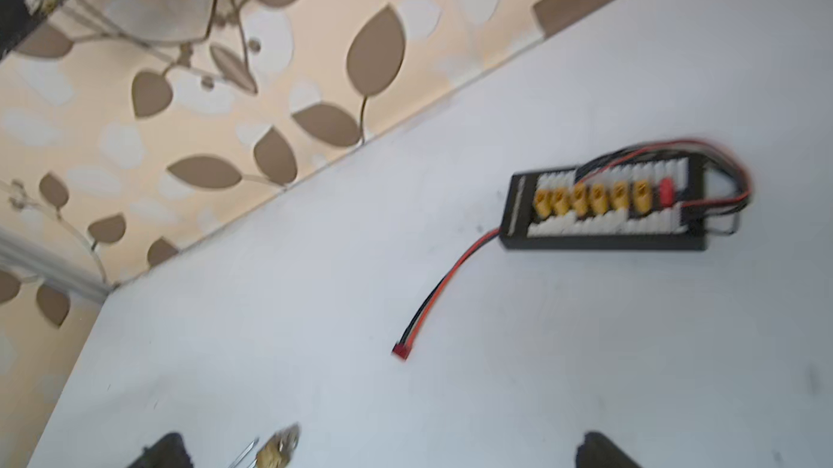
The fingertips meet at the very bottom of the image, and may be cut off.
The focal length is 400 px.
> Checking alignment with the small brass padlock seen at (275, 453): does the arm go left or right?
Left.
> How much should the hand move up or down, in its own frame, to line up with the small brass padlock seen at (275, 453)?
Down 0.243 m.
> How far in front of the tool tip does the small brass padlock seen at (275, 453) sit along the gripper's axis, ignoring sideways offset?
~0.173 m.
